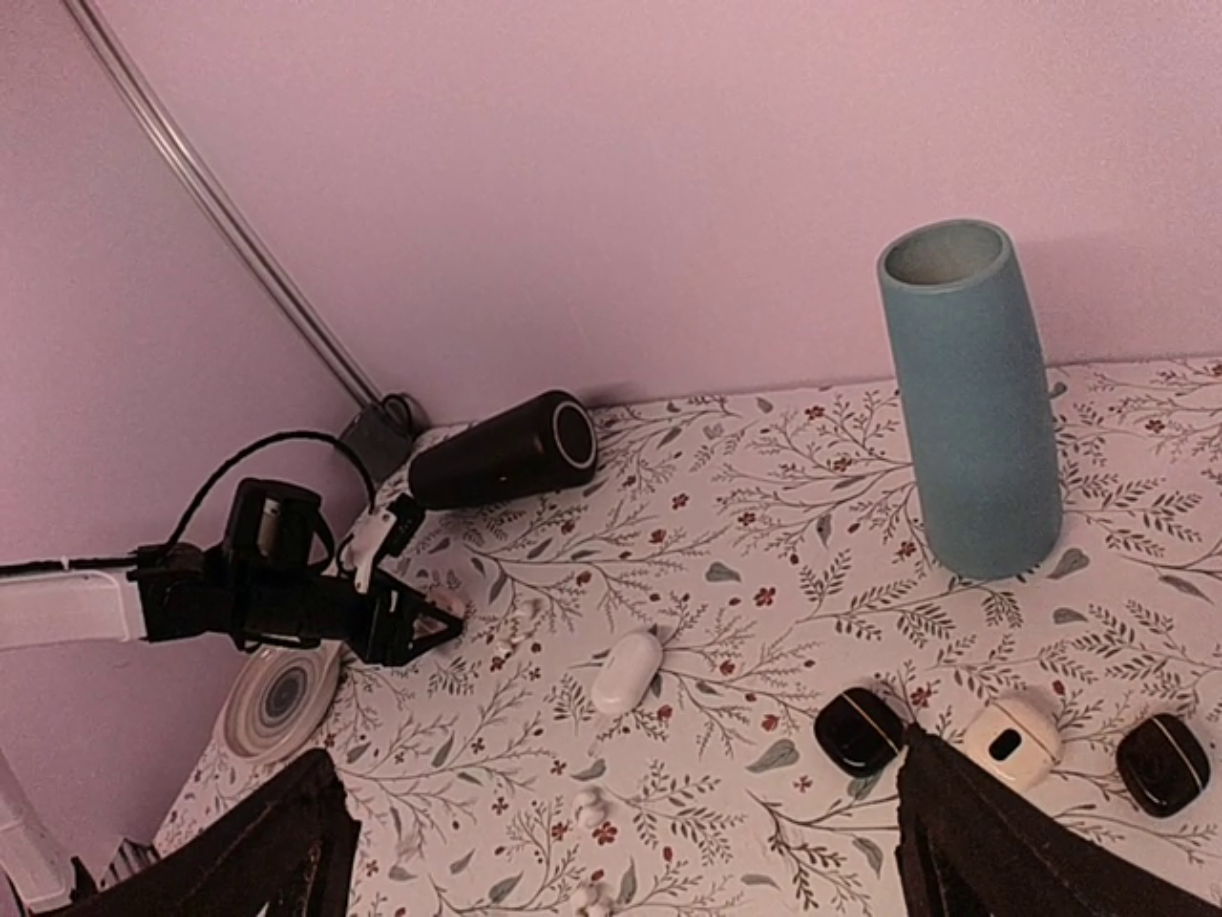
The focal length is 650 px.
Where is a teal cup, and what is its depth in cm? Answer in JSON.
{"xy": [961, 323], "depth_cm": 26.5}
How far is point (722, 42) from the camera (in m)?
0.398
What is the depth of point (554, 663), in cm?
50.7
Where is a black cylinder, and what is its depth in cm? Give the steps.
Pixel: (537, 447)
Endpoints: (492, 418), (512, 498)
Size in the image = √((512 − 492)² + (498 − 418)²) = 82 px
Physical size ≈ 8.2 cm
Depth = focal length × physical size ÷ size in the image = 650 × 8.2 ÷ 82 = 65.0 cm
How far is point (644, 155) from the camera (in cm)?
49.5
